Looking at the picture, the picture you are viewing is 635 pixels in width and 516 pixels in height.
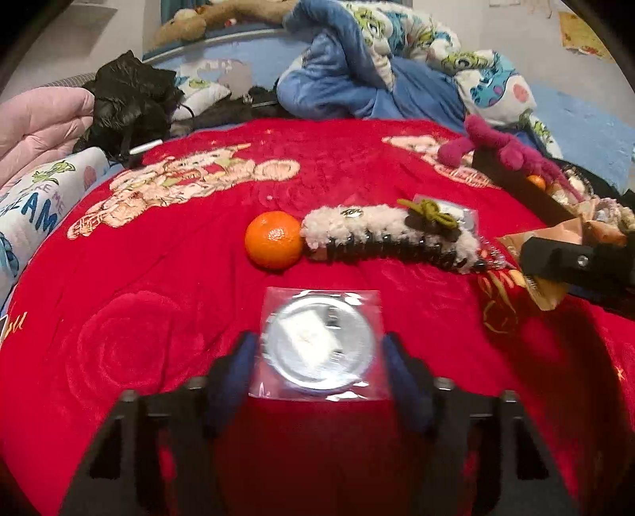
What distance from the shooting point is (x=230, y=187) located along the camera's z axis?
9.96 inches

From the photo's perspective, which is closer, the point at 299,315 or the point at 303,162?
the point at 299,315

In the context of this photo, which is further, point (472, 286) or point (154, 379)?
point (472, 286)

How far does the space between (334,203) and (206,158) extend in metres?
0.292

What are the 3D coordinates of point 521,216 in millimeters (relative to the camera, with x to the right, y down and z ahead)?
(252, -67, 217)

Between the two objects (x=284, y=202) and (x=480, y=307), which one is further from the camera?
(x=284, y=202)

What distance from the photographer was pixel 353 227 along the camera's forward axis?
0.143 m

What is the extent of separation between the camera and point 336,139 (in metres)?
0.436

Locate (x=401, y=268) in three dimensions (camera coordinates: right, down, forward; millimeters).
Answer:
(54, -1, 149)

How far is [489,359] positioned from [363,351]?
74mm

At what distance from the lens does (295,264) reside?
153 millimetres

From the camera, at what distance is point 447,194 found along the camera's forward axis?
24.3 cm

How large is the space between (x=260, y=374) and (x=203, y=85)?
50.23 inches

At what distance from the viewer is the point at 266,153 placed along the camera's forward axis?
14.60 inches

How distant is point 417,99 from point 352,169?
2.264 feet

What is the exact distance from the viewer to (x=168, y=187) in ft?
0.873

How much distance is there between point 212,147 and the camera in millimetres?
432

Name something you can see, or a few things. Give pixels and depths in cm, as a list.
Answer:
- red blanket [159, 278]: 14.3 cm
- fluffy hair clip [387, 236]: 14.6 cm
- bagged round badge [320, 343]: 10.8 cm
- tangerine [273, 239]: 14.0 cm
